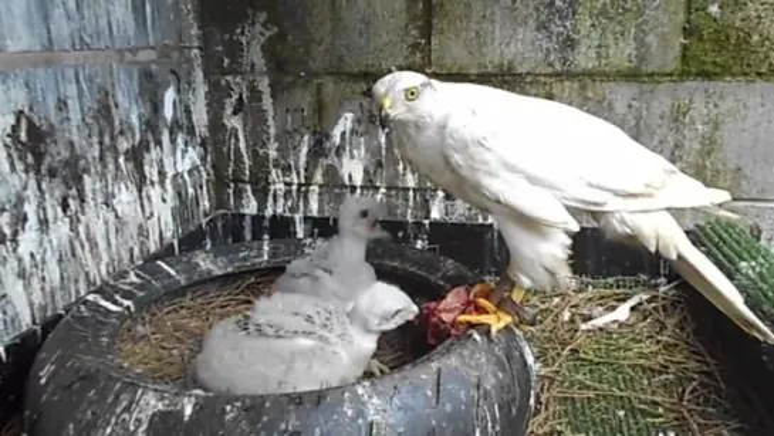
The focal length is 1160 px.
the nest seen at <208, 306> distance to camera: 147.6 centimetres
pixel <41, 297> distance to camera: 138.5 centimetres
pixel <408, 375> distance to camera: 118.8 centimetres
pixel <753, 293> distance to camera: 148.3 centimetres
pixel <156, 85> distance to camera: 167.1 centimetres
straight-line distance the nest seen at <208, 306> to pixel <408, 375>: 38.4 centimetres
